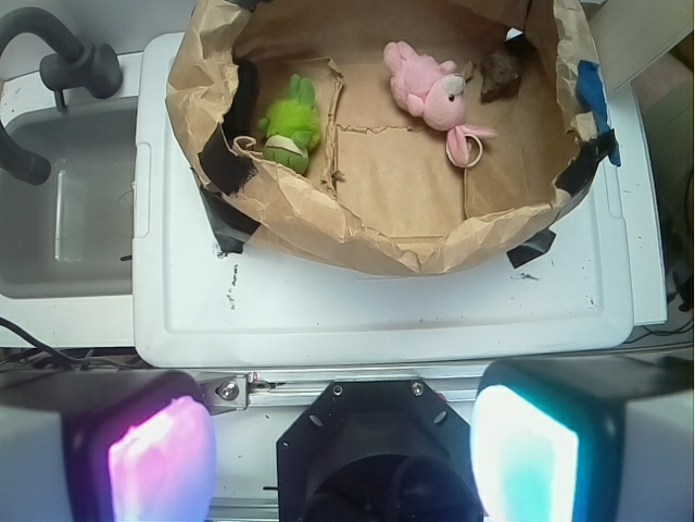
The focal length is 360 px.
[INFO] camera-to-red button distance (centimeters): no red button in view
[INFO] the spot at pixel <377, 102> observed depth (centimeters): 29.3
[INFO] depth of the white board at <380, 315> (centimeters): 28.1
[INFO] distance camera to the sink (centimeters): 35.0
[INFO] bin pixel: <358, 233>
